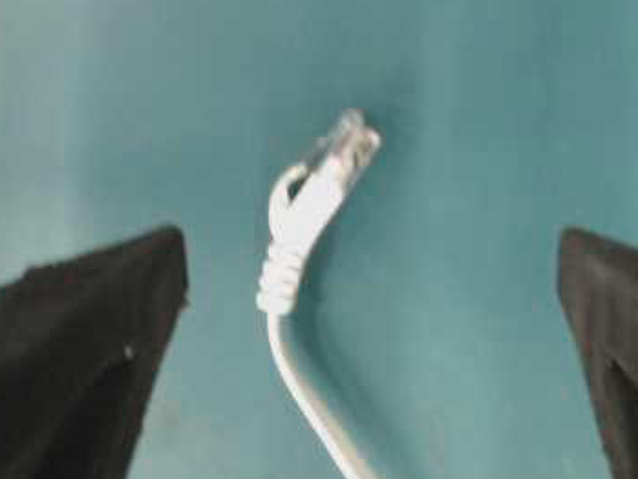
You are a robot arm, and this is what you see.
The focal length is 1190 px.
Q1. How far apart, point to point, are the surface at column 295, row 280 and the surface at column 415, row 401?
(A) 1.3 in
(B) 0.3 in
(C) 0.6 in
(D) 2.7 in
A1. (A) 1.3 in

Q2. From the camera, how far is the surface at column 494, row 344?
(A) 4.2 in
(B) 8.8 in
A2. (B) 8.8 in

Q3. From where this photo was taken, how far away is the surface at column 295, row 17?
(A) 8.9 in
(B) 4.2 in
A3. (A) 8.9 in

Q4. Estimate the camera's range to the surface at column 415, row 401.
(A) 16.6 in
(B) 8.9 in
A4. (B) 8.9 in

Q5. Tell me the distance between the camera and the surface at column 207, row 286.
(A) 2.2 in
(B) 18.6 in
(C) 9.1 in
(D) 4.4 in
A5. (C) 9.1 in

